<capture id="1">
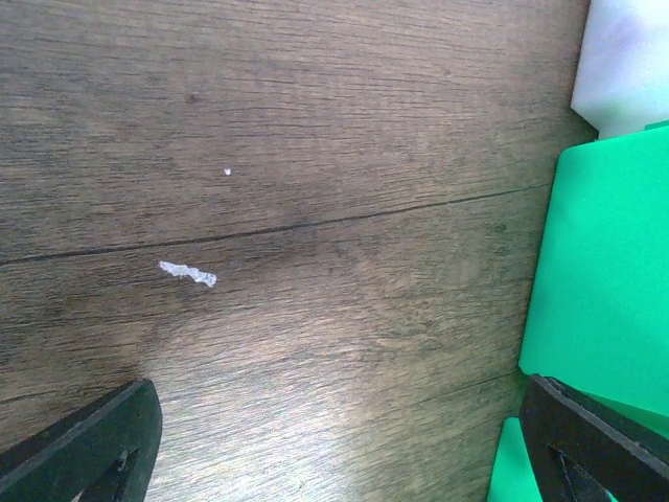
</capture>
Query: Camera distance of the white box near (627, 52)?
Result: 17.4 cm
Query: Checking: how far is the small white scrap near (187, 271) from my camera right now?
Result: 10.7 cm
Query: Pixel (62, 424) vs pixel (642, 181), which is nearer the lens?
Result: pixel (62, 424)
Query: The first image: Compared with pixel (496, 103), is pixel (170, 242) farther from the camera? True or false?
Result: false
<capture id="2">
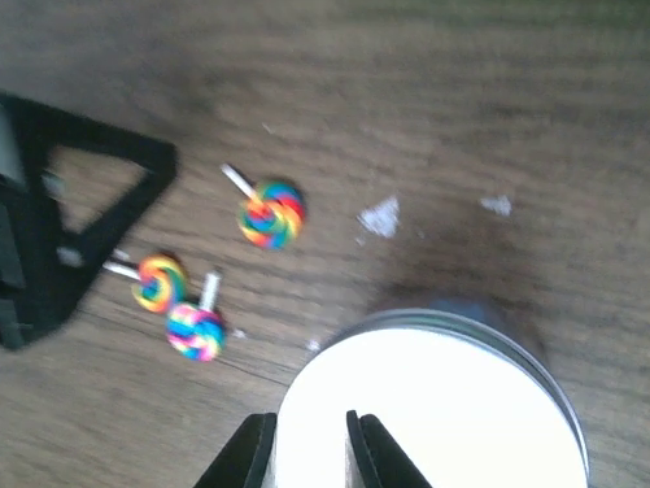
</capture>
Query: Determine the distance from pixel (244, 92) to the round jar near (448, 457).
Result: 15.6 cm
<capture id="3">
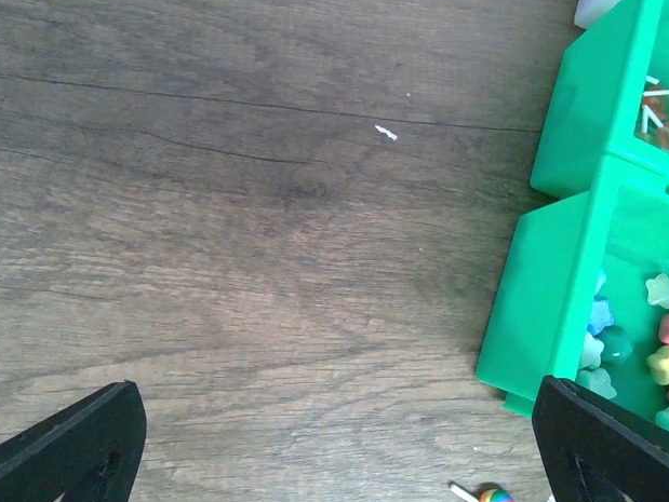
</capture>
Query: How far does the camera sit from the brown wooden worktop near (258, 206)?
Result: 23.6 cm
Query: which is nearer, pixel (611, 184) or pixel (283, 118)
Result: pixel (611, 184)
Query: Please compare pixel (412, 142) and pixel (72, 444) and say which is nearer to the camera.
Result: pixel (72, 444)
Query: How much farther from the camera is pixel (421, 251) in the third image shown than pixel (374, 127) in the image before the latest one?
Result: 5.1 cm
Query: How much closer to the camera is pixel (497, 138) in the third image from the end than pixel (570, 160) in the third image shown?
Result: 5.6 cm
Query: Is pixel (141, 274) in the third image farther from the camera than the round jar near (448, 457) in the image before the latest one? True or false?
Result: true
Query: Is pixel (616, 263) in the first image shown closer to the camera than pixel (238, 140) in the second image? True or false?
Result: true
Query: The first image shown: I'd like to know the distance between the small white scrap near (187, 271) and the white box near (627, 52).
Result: 19.9 cm
